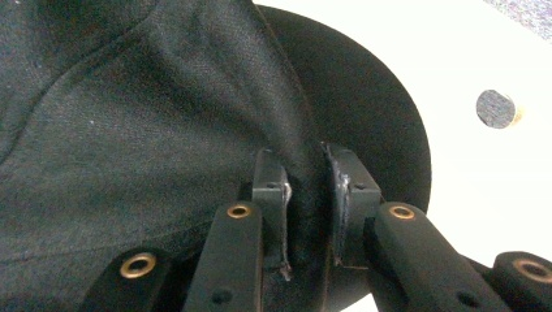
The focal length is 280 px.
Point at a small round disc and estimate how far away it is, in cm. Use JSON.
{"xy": [495, 109], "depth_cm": 31.4}
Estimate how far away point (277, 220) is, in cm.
8.0
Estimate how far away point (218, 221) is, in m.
0.070
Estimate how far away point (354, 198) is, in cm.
7.7
